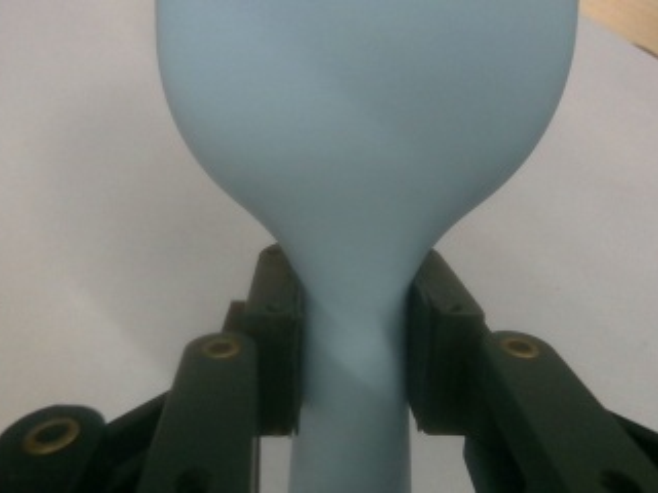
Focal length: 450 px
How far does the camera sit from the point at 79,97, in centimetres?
22.3 cm
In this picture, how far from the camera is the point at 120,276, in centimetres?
18.8 cm
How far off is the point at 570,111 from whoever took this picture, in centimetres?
26.0 cm
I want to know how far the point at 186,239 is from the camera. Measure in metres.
0.199 m
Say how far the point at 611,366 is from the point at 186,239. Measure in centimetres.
19.6 cm
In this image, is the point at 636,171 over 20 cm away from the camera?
Yes
